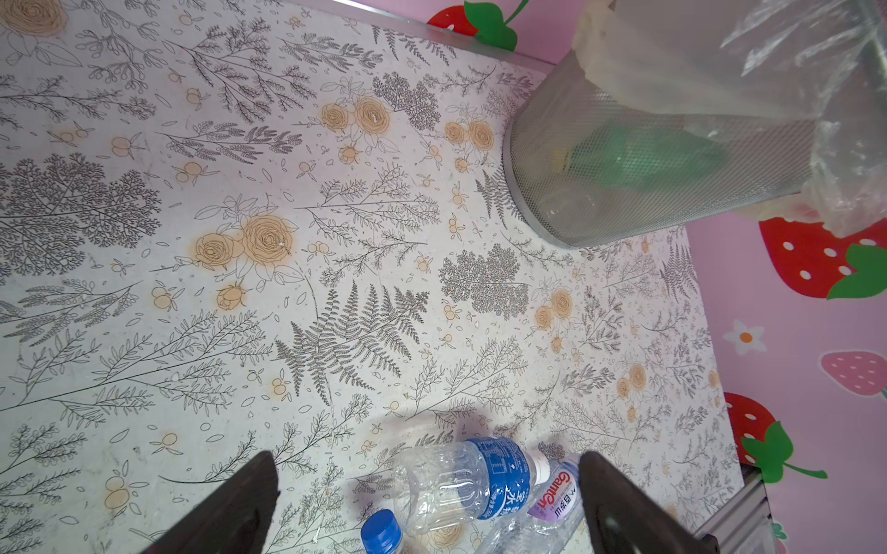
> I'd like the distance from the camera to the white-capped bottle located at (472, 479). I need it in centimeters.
26.8 centimeters
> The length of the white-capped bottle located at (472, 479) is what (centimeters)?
15.6 centimeters
